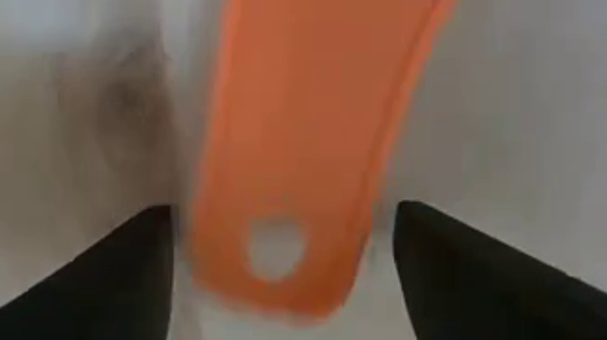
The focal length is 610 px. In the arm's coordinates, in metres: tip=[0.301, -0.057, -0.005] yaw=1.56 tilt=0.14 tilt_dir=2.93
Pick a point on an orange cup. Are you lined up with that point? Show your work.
Orange cup: pixel (314, 139)
Spot straight below the gripper: (281, 224)
Gap right in the image ~ 0.006 m
Gap up in the image ~ 0.017 m
Image right, in the arm's axes = (cos(yaw), sin(yaw)) = (cos(1.56), sin(1.56)) = (0.011, 1.000)
Image up, in the arm's axes = (-sin(yaw), cos(yaw)) = (-1.000, 0.011)
Move = gap right * image right + gap up * image up = 0.006 * (0.011, 1.000) + 0.017 * (-1.000, 0.011) = (-0.017, 0.006) m
Goal = tip + move = (0.301, -0.057) + (-0.017, 0.006) = (0.284, -0.051) m
Distance to move = sqrt((-0.017)**2 + 0.006**2) = 0.018 m
Lined up (within 0.02 m)? 0.018 < 0.02, so yes
